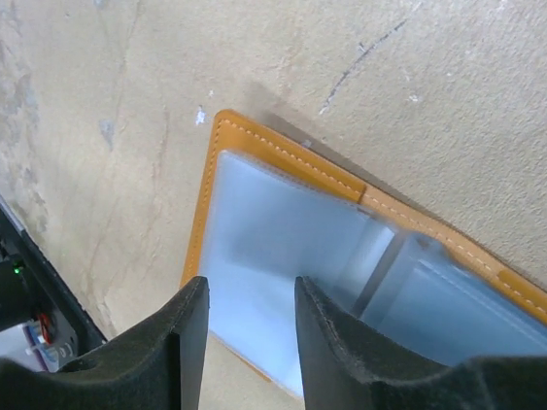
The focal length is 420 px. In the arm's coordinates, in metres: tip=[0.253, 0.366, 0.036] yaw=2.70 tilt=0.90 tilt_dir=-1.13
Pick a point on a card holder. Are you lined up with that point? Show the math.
Card holder: at (291, 221)
Going straight down, the gripper lands at: (264, 276)
Gap right in the picture ≈ 0.011 m
Gap up in the picture ≈ 0.024 m
Picture right, in the arm's axes = (cos(yaw), sin(yaw)) = (cos(2.70), sin(2.70)) = (-0.904, 0.427)
Picture up, in the arm's axes = (-sin(yaw), cos(yaw)) = (-0.427, -0.904)
Move = gap right × picture right + gap up × picture up = 0.011 × (-0.904, 0.427) + 0.024 × (-0.427, -0.904) = (-0.020, -0.017) m
Goal = tip + move = (0.253, 0.366) + (-0.020, -0.017) = (0.233, 0.349) m
Length of the move = √((-0.020)² + (-0.017)²) = 0.026 m
Lined up (within 0.02 m)? 0.026 ≥ 0.02, so no
